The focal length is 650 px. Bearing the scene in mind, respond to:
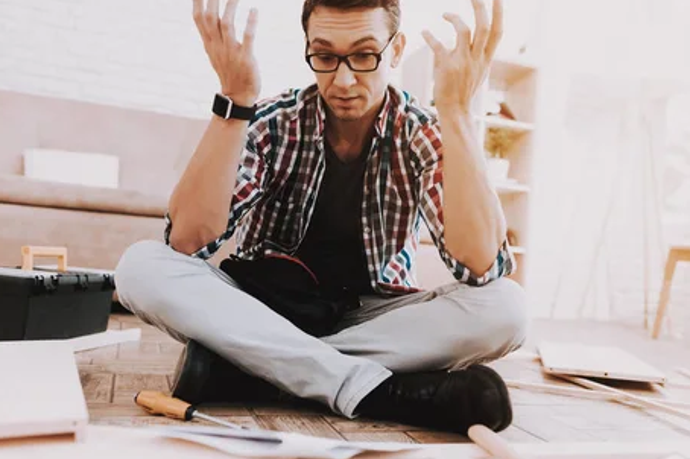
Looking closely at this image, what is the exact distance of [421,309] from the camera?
1168 mm

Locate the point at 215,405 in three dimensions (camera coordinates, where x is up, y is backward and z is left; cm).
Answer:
(-31, -115, 23)

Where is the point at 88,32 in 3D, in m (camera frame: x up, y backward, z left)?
(0.99, -3.25, 1.28)

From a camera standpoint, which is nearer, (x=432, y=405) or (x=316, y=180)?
(x=432, y=405)

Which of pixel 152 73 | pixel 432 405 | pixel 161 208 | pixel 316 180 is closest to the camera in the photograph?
pixel 432 405

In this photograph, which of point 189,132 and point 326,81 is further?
point 189,132

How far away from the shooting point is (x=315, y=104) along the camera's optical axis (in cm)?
133

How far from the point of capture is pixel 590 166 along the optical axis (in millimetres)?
4012

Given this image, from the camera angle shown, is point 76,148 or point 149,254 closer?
point 149,254

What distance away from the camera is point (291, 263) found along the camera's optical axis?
124cm

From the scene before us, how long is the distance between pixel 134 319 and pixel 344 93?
1444 millimetres

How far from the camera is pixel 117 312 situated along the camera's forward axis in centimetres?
247

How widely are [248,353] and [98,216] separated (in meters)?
1.45

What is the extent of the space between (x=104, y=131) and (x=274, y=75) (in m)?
0.99

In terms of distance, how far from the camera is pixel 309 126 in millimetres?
1318

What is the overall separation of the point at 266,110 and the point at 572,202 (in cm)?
306

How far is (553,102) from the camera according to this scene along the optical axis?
3.87 metres

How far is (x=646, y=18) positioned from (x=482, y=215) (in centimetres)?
351

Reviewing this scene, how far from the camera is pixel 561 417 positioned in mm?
1237

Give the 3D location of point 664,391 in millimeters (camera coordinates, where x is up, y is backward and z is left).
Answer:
(-396, -1578, -782)

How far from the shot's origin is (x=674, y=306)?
3.61m

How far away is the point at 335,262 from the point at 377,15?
0.49 metres

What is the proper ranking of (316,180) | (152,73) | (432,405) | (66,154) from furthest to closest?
(152,73) → (66,154) → (316,180) → (432,405)
